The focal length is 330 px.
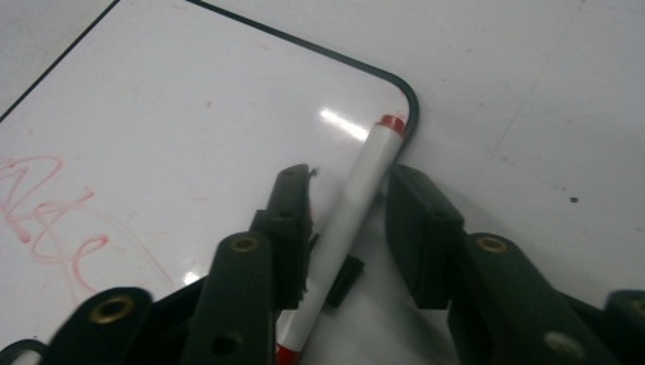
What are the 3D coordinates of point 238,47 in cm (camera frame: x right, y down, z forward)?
(-4.0, -6.5, 15.9)

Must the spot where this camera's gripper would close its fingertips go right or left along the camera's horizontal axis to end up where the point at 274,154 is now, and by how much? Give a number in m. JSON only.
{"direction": "left", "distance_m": 0.028}

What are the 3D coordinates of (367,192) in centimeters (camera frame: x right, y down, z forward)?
(1.4, 0.3, 10.0)

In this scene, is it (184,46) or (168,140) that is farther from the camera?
(184,46)

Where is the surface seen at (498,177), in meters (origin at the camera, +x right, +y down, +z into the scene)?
(0.058, -0.002, 0.108)

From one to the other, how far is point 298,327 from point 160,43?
16.4 centimetres

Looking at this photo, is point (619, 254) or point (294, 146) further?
point (294, 146)

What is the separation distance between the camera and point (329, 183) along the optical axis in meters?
0.12

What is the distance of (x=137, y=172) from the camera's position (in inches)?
5.75

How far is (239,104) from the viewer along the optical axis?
0.15 metres

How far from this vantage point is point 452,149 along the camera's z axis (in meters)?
0.12

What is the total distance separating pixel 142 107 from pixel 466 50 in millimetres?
149

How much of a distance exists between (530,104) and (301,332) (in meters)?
0.11

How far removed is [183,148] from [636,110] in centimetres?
16.6

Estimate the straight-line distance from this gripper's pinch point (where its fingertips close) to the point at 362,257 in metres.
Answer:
0.02

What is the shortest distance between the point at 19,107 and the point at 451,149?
9.11 inches

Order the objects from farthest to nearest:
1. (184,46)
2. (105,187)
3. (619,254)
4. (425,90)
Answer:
1. (184,46)
2. (105,187)
3. (425,90)
4. (619,254)

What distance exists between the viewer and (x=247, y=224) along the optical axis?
0.12 metres

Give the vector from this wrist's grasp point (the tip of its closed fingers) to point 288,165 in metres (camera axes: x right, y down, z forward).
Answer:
(-0.022, -0.013, 0.016)

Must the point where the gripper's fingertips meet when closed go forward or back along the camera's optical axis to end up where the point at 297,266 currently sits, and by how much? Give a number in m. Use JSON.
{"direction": "back", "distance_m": 0.038}

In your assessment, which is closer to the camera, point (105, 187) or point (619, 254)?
point (619, 254)

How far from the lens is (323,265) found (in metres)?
0.10

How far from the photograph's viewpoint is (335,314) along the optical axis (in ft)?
0.34

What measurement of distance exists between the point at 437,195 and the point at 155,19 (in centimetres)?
18.8

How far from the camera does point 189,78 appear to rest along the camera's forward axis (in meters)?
0.16

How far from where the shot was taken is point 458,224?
0.229ft

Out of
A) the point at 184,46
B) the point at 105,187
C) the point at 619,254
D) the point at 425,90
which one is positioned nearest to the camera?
the point at 619,254
